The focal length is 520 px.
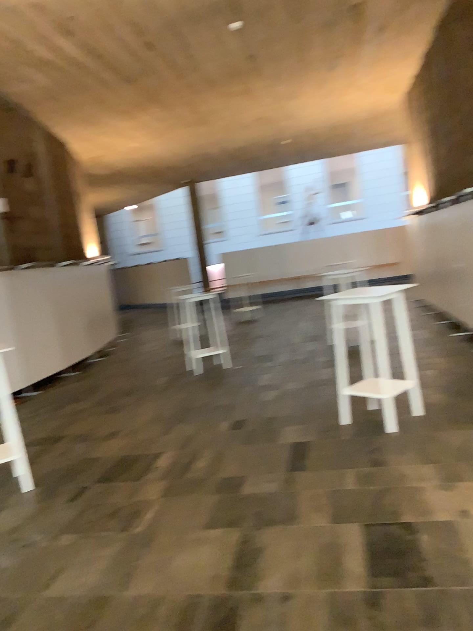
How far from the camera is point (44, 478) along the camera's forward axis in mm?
4375

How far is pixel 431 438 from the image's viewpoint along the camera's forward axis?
4.08m

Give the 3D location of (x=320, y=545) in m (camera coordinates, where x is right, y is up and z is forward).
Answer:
(0.46, -1.29, 2.84)

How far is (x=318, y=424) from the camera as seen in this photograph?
478 cm

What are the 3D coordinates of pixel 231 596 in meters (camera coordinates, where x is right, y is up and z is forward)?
(-0.02, -1.39, 2.52)

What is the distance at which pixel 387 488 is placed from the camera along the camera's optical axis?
3.37 m

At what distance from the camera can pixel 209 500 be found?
140 inches

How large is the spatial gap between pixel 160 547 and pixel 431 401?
3018 mm

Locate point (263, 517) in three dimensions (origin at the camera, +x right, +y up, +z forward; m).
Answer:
(0.17, -1.29, 3.22)

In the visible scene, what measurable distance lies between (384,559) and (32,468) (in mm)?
3294

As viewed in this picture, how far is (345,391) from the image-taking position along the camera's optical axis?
4793 millimetres

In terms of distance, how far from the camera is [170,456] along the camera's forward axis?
176 inches

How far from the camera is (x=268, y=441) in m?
4.52

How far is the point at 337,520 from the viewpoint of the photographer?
3.07 m

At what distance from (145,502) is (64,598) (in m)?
1.01
